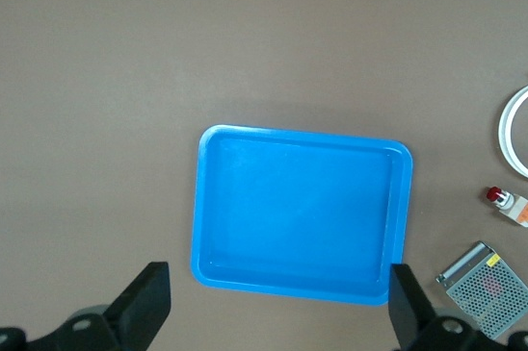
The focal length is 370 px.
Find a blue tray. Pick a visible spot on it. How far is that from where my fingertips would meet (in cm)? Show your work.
Where the fingertips would meet: pixel (279, 284), depth ≈ 16.4 cm
Blue tray: pixel (301, 212), depth ≈ 61.1 cm
Forward = object depth − fingertip depth = 61.1 − 16.4 = 44.7 cm
Right of the fingertips ≈ 0.8 cm
Down from the fingertips ≈ 5.0 cm
Straight-line distance = √(forward² + right² + down²) = √(44.7² + 0.8² + 5.0²) = 45.0 cm
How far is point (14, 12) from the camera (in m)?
0.603
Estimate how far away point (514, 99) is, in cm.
58.0
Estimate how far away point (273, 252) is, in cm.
61.7
